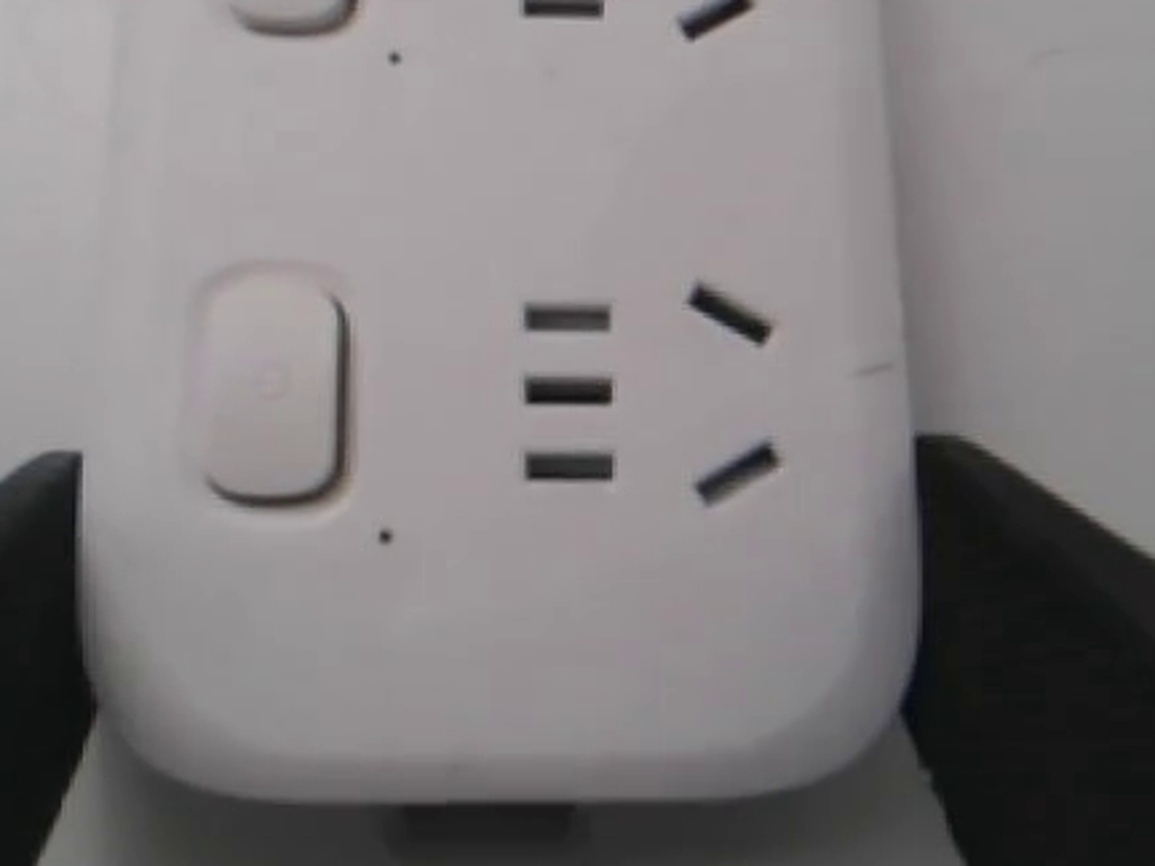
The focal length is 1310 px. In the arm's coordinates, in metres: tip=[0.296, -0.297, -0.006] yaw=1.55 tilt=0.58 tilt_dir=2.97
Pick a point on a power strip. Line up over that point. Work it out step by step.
Power strip: pixel (490, 196)
Going straight down, the gripper lands at: (502, 593)
Error right in the picture ≈ -0.004 m
Error up in the picture ≈ 0.032 m
Picture right, in the arm's axes = (cos(yaw), sin(yaw)) = (cos(1.55), sin(1.55)) = (0.021, 1.000)
Picture up, in the arm's axes = (-sin(yaw), cos(yaw)) = (-1.000, 0.021)
Move = error right × picture right + error up × picture up = -0.004 × (0.021, 1.000) + 0.032 × (-1.000, 0.021) = (-0.032, -0.003) m
Goal = tip + move = (0.296, -0.297) + (-0.032, -0.003) = (0.264, -0.300) m
Length of the move = √((-0.032)² + (-0.003)²) = 0.032 m
Lined up already (within 0.02 m)? 0.032 ≥ 0.02, so no
